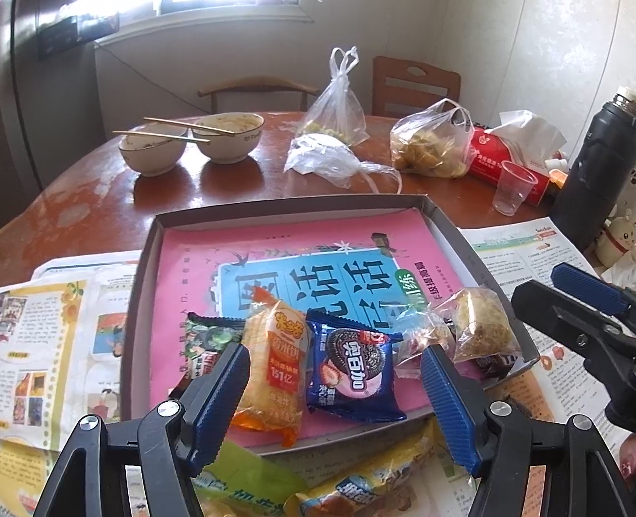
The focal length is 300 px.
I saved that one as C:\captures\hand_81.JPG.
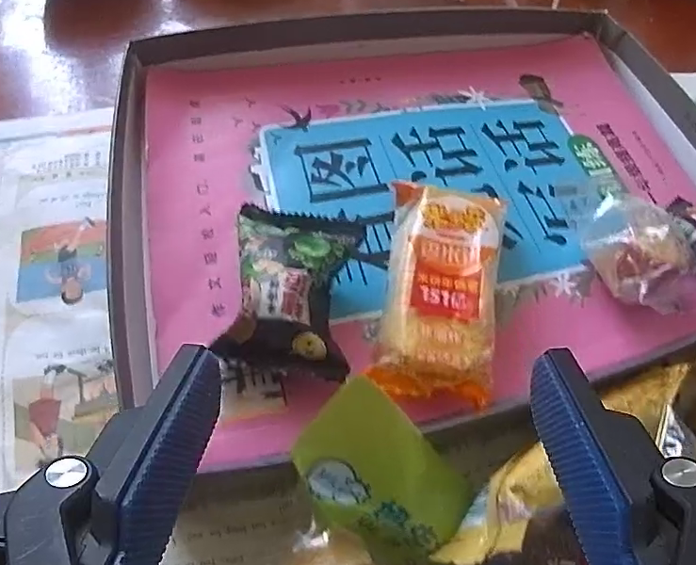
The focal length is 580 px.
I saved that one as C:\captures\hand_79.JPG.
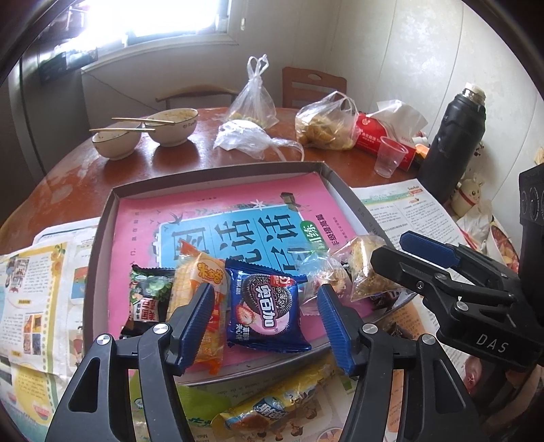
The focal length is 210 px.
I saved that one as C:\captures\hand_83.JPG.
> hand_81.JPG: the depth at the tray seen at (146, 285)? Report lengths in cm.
around 23 cm
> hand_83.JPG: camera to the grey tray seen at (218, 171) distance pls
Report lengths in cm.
around 27 cm
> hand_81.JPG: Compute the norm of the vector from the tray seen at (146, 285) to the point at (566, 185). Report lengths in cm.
around 61 cm
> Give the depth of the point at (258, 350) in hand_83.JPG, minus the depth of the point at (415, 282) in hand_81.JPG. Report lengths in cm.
-13 cm
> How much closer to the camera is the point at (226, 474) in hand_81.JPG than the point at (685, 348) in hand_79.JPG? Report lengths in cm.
8 cm
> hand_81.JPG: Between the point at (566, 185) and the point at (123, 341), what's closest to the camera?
the point at (123, 341)
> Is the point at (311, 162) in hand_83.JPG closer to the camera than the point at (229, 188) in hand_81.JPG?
yes
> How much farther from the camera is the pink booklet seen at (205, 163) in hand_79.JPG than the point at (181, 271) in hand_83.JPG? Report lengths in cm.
12 cm
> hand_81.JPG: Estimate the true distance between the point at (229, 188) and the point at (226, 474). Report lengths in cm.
around 36 cm
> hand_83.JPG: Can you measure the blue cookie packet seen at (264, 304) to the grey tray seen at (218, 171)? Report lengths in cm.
around 19 cm
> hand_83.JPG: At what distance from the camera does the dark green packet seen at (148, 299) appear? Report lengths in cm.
around 14 cm
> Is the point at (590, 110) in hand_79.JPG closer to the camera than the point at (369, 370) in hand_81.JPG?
no
